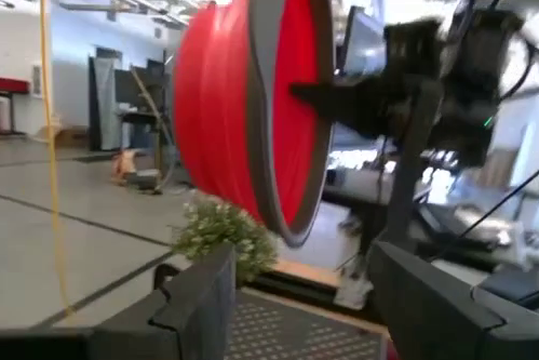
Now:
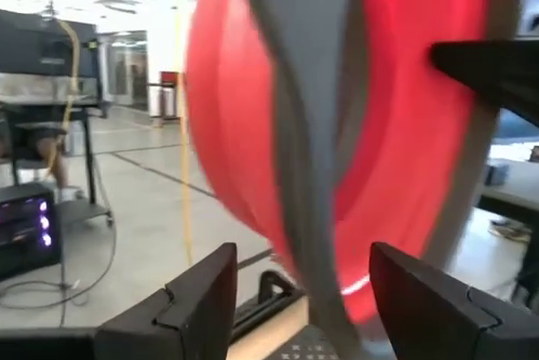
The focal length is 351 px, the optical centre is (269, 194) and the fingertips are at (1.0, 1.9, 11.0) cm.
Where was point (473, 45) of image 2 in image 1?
[314, 86]
